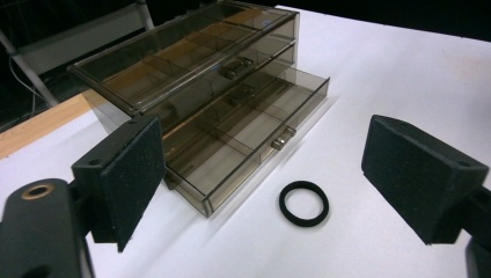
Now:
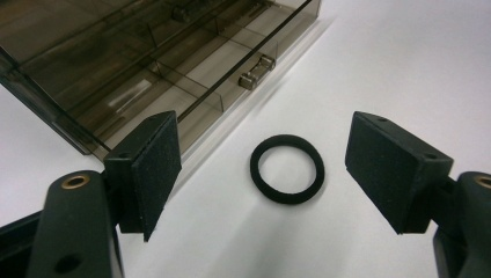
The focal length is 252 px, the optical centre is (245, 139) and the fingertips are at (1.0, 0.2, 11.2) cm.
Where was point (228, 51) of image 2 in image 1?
[262, 120]
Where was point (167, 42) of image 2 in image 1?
[225, 118]
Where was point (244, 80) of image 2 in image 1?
[275, 144]
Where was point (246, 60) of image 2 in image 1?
[277, 130]
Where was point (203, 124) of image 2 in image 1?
[246, 172]
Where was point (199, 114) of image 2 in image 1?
[246, 165]
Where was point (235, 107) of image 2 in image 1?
[268, 160]
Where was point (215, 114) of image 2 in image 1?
[255, 165]
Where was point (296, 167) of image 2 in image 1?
[309, 202]
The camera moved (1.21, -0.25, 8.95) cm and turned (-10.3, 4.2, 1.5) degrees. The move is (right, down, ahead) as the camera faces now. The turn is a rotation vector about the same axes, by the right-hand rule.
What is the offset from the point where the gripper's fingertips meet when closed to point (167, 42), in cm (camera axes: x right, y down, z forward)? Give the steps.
In image 1: (225, 118)
Lens distortion: small
Corrected for the turn = (225, 118) rotated by (10.3, -4.2, -1.5) degrees = (204, 72)
Disparity in x = 204 − 167 = 37 px
Pixels from centre = 204 − 245 = -41 px
Depth = (focal length × move right − pixels from centre × move ahead) / disparity = (252 × 1.21 − (-41) × 8.95) / 37 = (304.92 − (-366.95)) / 37 = 671.87 / 37 = 18.2 cm
Right of the camera = (x − centre x) × depth / focal length = (167 − 245) × 18.2 / 252 = -5.6 cm
Down from the camera = (y − centre y) × depth / focal length = (42 − 139) × 18.2 / 252 = -7.0 cm
From the fingertips = (right, down, depth) − fingertips = (-5.6, -7.0, 18.2) − (1.0, 0.2, 11.2) = (-6.6, -7.2, 7.0) cm
Would the fingertips close on that exact spot? no
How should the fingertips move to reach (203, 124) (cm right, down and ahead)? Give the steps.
In image 1: (246, 172)
Lens distortion: small
Corrected for the turn = (246, 172) rotated by (10.3, -4.2, -1.5) degrees = (228, 127)
Disparity in x = 228 − 203 = 25 px
Pixels from centre = 228 − 245 = -17 px
Depth = (focal length × move right − pixels from centre × move ahead) / disparity = (252 × 1.21 − (-17) × 8.95) / 25 = (304.92 − (-152.15)) / 25 = 457.07 / 25 = 18.3 cm
Right of the camera = (x − centre x) × depth / focal length = (203 − 245) × 18.3 / 252 = -3.1 cm
Down from the camera = (y − centre y) × depth / focal length = (124 − 139) × 18.3 / 252 = -1.1 cm
From the fingertips = (right, down, depth) − fingertips = (-3.1, -1.1, 18.3) − (1.0, 0.2, 11.2) = (-4.1, -1.3, 7.1) cm
Would the fingertips close on that exact spot? no
